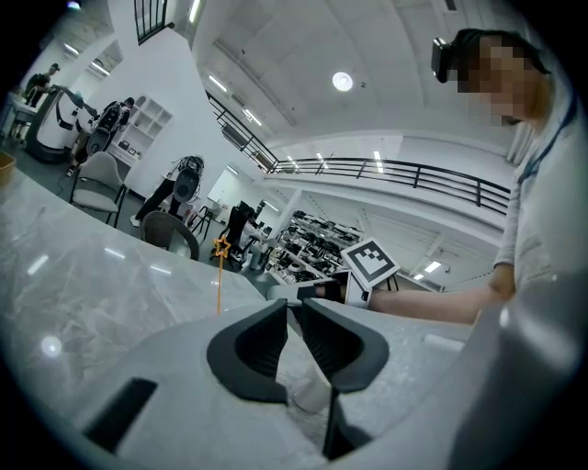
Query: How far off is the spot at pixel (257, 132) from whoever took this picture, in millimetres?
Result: 6997 millimetres
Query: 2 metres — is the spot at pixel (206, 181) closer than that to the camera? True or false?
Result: false
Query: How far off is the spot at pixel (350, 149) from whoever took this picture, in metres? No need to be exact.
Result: 5.22 metres
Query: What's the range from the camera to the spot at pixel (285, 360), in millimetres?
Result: 285 millimetres
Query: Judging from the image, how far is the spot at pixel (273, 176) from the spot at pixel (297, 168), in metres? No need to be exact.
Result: 0.94 metres
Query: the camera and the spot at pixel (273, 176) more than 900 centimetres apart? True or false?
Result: false
